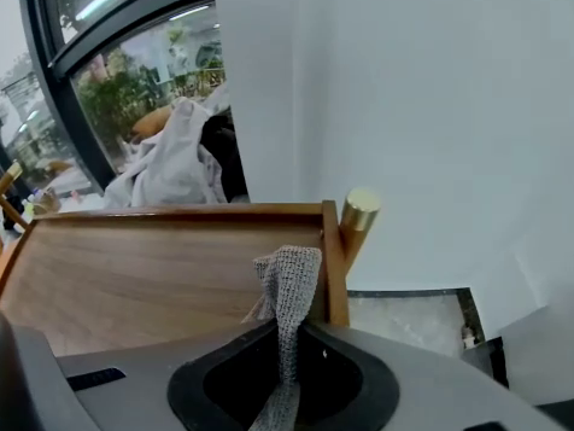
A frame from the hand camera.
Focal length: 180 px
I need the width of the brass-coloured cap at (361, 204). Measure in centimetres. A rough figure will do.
Maybe 2 cm.
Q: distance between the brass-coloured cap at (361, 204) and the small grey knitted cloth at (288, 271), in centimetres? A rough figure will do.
Straight line: 6 cm.
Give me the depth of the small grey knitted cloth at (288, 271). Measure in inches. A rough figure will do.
Estimated at 4 in.
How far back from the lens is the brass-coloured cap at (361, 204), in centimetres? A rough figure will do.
I'd estimate 11 cm.
